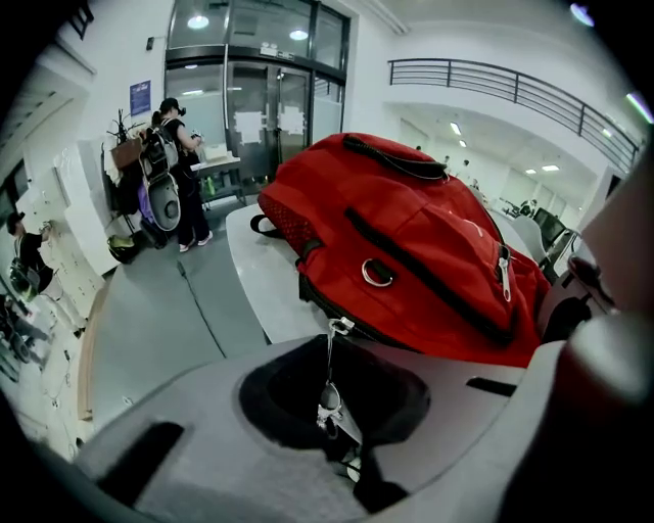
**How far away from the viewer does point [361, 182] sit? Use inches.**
~5.2 in

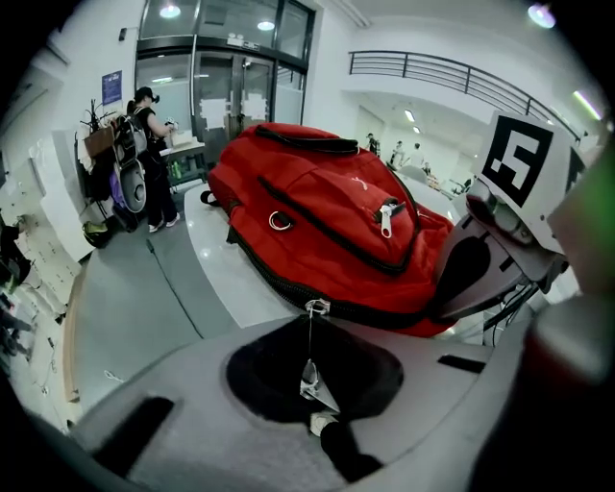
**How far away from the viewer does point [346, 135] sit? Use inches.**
~160.9 in

